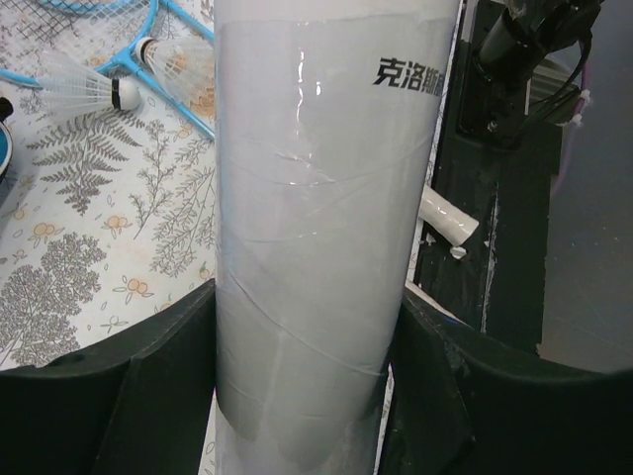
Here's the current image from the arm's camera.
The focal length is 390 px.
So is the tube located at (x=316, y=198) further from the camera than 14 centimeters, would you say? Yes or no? No.
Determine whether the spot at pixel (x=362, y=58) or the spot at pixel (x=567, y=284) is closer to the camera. spot at pixel (x=362, y=58)
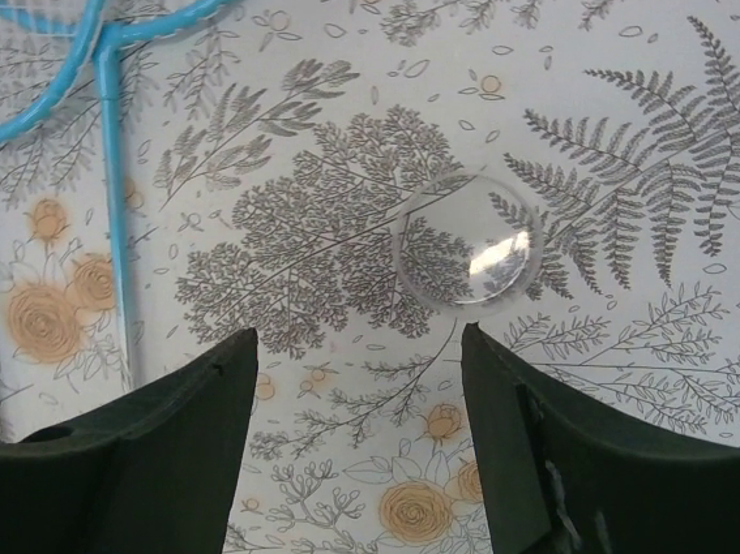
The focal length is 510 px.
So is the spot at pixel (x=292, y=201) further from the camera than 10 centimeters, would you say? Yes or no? Yes.
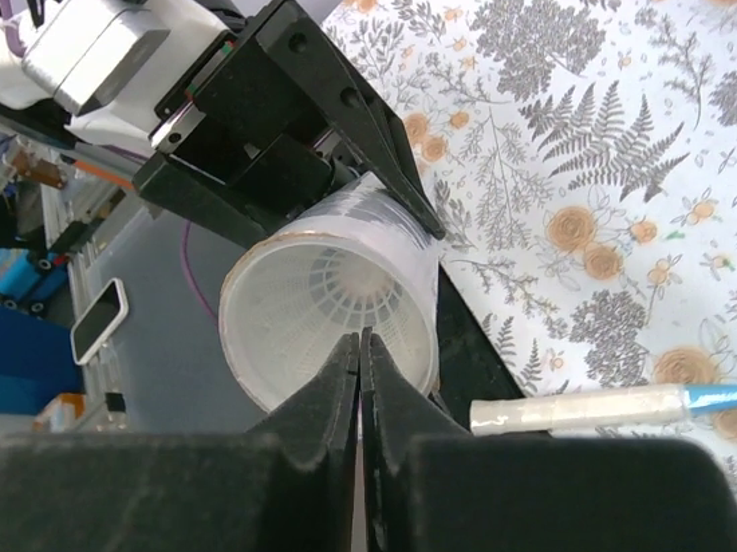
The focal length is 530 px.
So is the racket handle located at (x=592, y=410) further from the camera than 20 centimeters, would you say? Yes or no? Yes.
